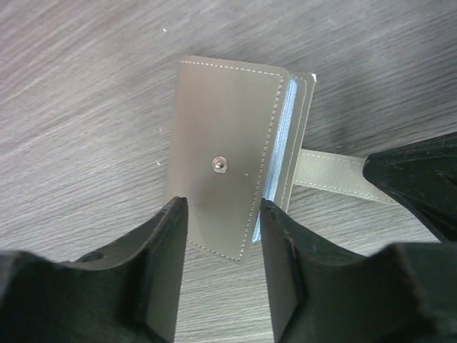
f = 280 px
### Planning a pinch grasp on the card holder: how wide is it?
0.072m

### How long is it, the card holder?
0.106m

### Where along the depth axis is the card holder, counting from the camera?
0.141m

